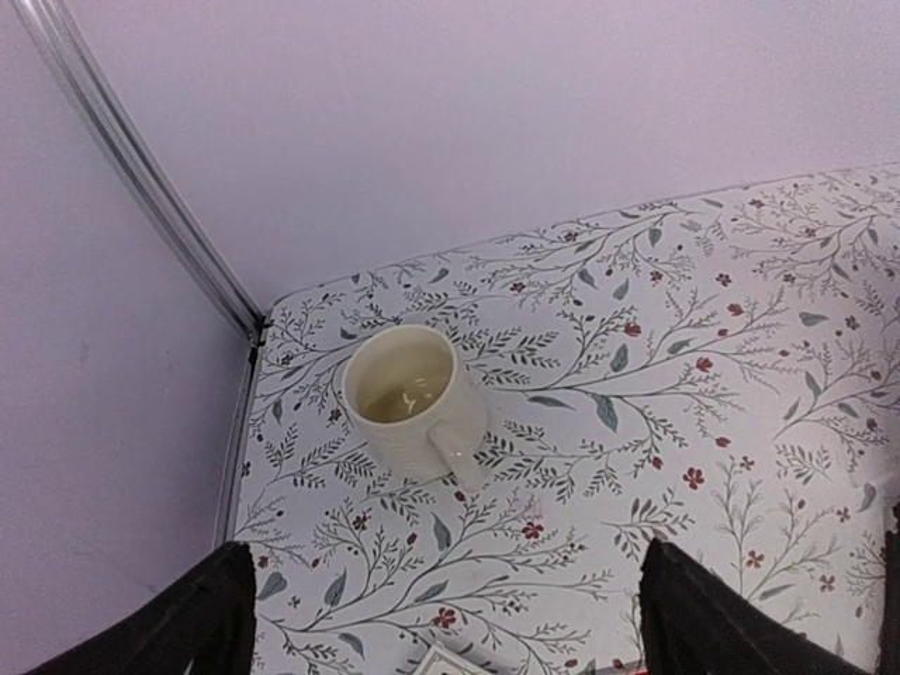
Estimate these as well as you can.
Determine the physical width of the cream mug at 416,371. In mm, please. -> About 87 millimeters.
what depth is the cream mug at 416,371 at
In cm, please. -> About 39.5 centimeters.
